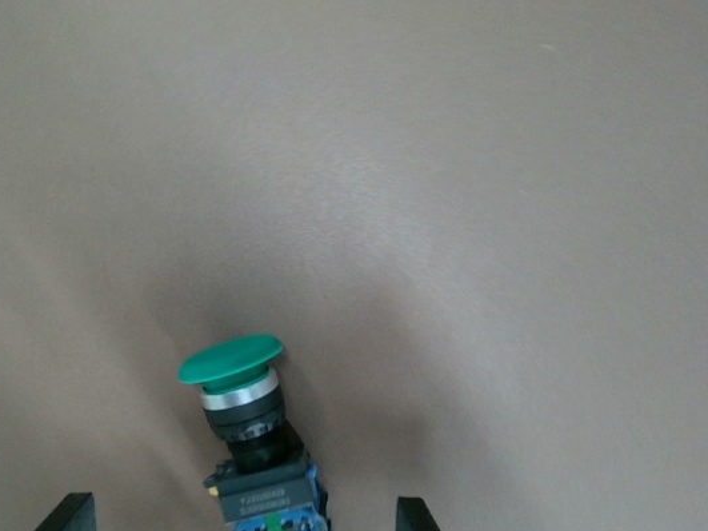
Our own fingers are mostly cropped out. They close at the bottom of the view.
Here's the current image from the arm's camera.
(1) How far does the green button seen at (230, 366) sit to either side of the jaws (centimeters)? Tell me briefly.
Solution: Roughly 0.7 cm left for the green button seen at (230, 366).
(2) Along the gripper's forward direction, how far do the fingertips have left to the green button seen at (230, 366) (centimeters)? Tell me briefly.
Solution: Around 1.2 cm to go.
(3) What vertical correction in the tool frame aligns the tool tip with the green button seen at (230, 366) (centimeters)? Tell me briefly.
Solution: You'd move 4.4 cm up.
